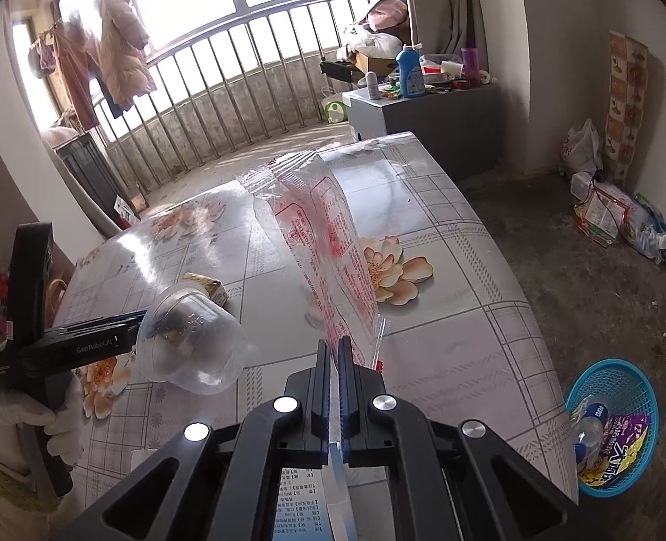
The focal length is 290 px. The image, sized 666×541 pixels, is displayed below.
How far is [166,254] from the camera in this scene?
0.36 metres

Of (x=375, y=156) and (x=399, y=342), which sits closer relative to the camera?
(x=399, y=342)

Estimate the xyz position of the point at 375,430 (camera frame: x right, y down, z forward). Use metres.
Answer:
(0.012, 0.044, 0.070)

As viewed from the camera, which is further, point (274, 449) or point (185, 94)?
point (185, 94)

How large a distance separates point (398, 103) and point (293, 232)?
90.7 centimetres

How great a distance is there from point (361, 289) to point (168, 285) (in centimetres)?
27.3

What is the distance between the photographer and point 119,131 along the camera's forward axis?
1716mm

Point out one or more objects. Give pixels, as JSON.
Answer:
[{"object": "crinkly clear plastic bag", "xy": [321, 231]}]

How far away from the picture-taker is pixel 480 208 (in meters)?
0.99

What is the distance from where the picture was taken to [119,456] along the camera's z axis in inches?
6.66

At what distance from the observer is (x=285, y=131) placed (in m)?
2.14

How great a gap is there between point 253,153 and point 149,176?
1.05 meters

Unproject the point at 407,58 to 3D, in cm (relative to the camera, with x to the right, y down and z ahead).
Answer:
(24.5, -70.3, 74.1)

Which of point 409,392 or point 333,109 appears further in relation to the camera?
point 333,109

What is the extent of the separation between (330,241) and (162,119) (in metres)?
2.47

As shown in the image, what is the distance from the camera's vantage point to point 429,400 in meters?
0.17

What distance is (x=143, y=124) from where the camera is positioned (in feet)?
5.77

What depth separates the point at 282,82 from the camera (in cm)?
185.9
